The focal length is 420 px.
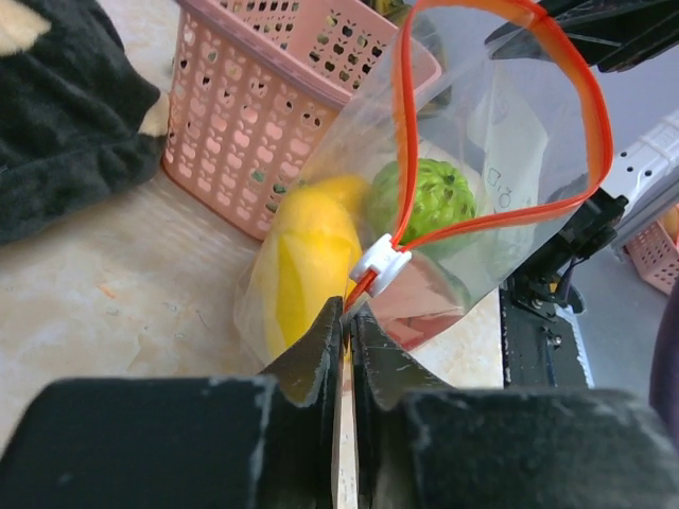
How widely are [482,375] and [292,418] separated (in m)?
0.42

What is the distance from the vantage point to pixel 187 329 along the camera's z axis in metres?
0.30

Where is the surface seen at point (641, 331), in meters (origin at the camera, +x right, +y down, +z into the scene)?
(0.475, 0.122, 0.657)

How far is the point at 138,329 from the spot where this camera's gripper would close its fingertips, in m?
0.20

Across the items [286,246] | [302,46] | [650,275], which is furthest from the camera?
[650,275]

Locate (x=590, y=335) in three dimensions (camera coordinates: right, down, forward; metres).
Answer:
(0.339, 0.111, 0.568)

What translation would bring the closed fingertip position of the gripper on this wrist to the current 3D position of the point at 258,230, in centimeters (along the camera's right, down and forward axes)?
(-8.0, -4.2, 23.1)

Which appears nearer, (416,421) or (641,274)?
(416,421)

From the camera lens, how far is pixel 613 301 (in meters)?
0.69

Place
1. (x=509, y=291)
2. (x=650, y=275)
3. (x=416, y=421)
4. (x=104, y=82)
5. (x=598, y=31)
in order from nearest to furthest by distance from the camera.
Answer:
(x=416, y=421)
(x=598, y=31)
(x=104, y=82)
(x=509, y=291)
(x=650, y=275)

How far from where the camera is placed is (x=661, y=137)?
48.0 cm

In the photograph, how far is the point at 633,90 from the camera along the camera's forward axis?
2.278 feet

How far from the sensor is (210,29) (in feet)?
0.87

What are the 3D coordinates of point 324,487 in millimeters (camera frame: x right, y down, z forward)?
(-3, 38, 67)

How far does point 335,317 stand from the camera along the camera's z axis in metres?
0.12

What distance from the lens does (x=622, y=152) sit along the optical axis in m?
0.50

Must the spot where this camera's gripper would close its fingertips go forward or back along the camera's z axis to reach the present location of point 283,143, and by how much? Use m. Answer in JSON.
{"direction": "forward", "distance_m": 0.163}

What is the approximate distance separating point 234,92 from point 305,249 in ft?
0.52

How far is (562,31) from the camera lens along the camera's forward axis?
23.7 cm

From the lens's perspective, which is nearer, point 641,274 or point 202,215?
point 202,215

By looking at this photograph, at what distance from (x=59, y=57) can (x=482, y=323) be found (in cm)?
44.7

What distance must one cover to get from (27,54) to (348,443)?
10.33 inches

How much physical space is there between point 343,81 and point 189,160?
0.26 metres

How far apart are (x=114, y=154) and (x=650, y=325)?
811mm

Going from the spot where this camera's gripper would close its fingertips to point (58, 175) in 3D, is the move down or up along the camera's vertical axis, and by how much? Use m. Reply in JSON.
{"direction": "up", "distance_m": 0.069}

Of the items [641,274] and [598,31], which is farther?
[641,274]

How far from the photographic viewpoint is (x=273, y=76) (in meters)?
0.28
